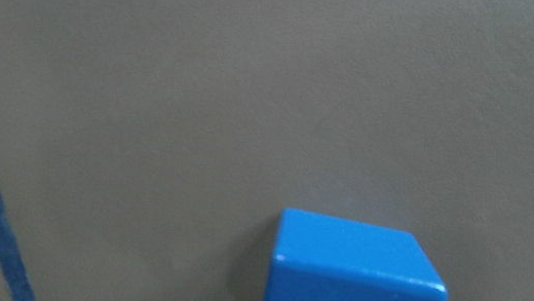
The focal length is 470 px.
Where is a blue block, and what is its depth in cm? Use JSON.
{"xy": [345, 275], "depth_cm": 13.6}
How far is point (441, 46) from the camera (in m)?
0.179
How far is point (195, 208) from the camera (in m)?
0.187
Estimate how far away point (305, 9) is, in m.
0.183
